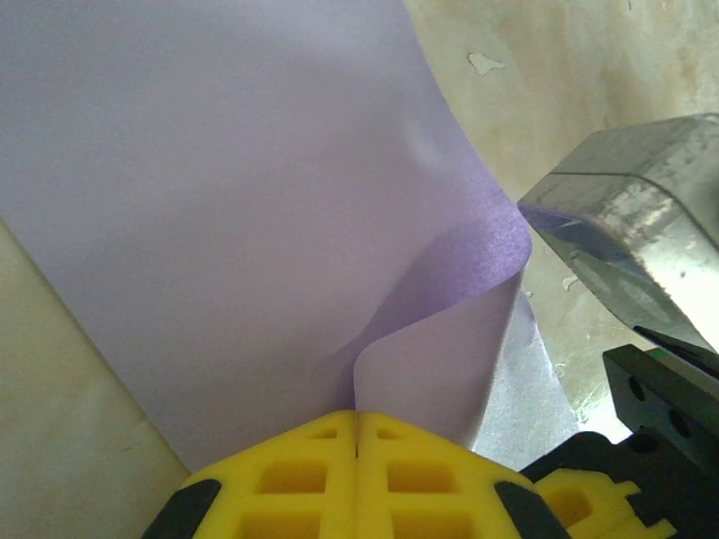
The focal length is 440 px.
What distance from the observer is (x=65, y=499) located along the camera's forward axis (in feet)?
0.219

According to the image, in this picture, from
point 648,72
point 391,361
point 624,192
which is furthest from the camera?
point 648,72

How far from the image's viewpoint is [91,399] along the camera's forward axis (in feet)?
0.227

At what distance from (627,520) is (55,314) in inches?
4.28

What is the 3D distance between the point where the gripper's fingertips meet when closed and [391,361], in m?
0.019

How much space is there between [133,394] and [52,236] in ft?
0.092

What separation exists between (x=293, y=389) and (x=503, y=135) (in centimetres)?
9.7

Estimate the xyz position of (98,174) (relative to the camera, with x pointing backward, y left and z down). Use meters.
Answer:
(-0.071, 0.041, -0.016)

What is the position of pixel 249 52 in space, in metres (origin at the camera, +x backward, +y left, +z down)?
(-0.087, 0.020, -0.044)

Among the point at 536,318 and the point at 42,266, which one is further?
the point at 536,318

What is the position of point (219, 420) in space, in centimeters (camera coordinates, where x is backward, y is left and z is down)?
(-8.1, 2.4, 2.7)

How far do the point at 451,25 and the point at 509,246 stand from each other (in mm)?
65

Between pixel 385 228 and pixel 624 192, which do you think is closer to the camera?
pixel 624 192

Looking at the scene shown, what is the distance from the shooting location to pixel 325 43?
9.7 centimetres

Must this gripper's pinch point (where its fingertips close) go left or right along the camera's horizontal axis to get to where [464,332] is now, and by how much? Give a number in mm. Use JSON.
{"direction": "right", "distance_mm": 29}

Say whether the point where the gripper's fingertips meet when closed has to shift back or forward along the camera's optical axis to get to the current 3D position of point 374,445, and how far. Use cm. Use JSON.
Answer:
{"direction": "back", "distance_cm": 1.9}

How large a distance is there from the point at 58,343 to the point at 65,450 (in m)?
0.017

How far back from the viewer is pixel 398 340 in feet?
0.345

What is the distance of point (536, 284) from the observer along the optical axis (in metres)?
0.141

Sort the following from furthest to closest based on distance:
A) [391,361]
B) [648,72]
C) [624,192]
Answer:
[648,72]
[391,361]
[624,192]

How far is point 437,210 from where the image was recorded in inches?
4.55

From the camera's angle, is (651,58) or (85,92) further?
(651,58)

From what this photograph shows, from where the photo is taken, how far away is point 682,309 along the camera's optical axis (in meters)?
0.066

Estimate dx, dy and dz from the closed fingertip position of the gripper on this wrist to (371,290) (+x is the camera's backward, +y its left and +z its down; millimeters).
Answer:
(-8, -4, -30)

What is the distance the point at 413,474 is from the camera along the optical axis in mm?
73

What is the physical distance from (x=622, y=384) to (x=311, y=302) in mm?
92

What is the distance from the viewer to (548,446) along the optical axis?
0.467 ft
